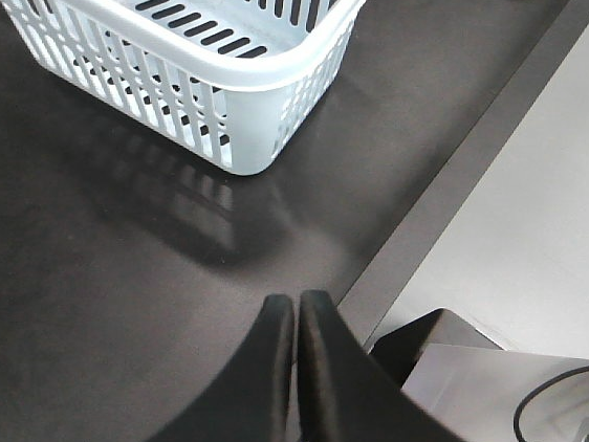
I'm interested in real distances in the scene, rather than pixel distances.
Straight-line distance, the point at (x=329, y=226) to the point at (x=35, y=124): 240mm.
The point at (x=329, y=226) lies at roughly 383mm from the camera.
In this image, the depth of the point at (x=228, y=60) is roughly 261mm.
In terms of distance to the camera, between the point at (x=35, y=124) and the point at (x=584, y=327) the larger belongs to the point at (x=584, y=327).
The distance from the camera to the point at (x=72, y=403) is 310mm.
